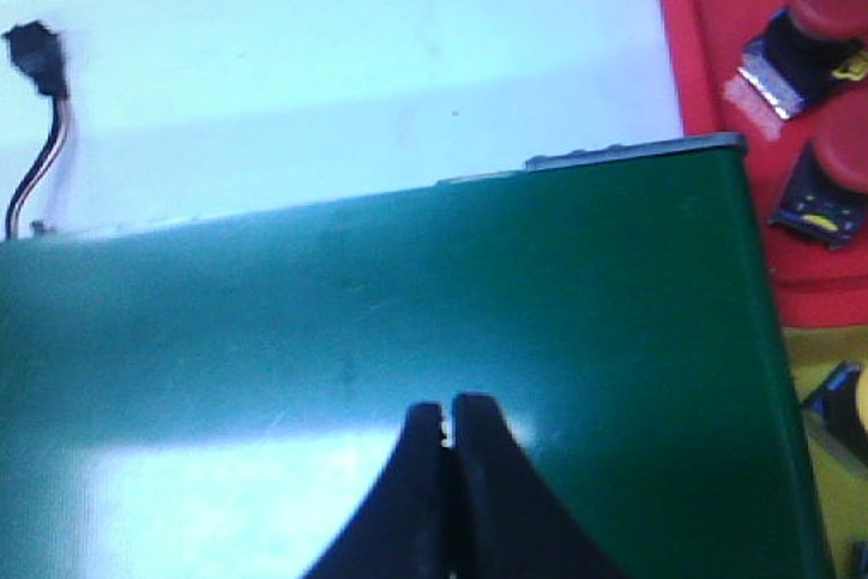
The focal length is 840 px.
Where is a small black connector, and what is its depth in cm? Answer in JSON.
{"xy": [35, 48], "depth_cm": 40.7}
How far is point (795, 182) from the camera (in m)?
0.326
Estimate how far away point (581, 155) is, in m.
0.305
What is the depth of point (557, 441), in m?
0.279
